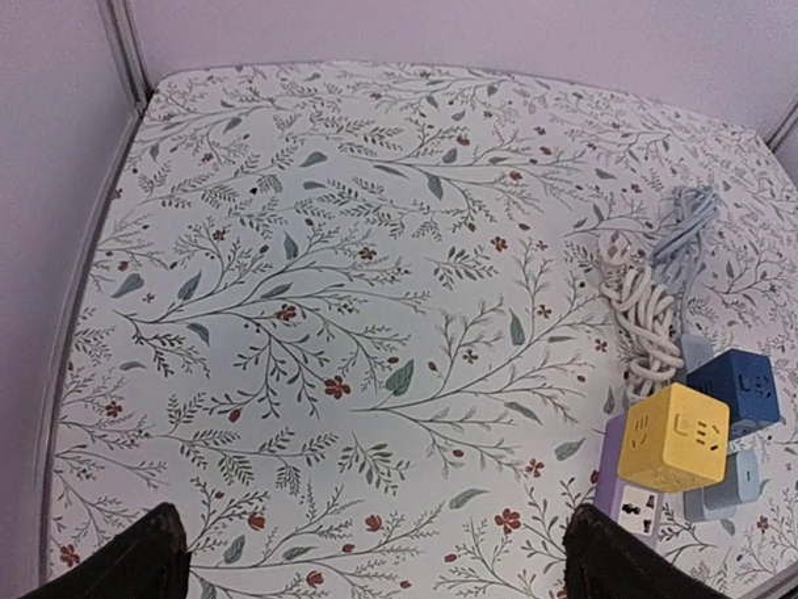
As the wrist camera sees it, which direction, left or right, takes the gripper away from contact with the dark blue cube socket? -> left
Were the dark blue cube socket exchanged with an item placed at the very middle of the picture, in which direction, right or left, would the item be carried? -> right
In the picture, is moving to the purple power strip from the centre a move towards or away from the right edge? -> towards
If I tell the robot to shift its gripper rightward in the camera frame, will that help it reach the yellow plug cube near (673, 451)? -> yes
